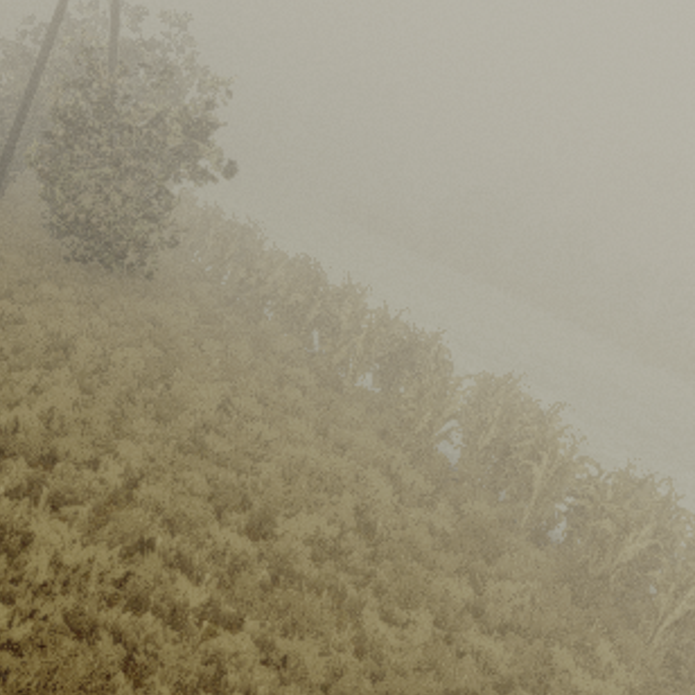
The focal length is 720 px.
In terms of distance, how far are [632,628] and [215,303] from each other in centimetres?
1192

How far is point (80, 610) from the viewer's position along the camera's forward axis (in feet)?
23.4

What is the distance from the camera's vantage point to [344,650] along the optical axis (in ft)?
28.2

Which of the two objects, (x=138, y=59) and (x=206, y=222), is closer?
(x=138, y=59)

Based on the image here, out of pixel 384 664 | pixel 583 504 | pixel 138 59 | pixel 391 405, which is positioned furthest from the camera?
pixel 138 59

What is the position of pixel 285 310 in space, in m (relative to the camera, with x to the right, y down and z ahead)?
(-1.75, -1.04, 19.23)

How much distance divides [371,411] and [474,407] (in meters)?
2.49

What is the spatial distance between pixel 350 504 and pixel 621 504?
453 centimetres

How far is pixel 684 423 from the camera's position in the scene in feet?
101

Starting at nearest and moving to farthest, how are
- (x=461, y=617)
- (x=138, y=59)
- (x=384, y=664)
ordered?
(x=384, y=664)
(x=461, y=617)
(x=138, y=59)

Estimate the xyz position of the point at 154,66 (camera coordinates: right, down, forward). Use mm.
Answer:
(-5963, -8722, 20800)

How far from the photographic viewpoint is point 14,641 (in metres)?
6.02

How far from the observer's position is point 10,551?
7675 millimetres

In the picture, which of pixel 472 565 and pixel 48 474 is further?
pixel 472 565

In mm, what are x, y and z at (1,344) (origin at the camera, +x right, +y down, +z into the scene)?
(-5944, -31, 11599)

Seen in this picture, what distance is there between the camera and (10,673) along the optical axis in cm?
595

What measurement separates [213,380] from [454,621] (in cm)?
614

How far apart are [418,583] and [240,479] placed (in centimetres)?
288

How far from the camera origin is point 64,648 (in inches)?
244

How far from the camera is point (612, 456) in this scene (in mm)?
22444
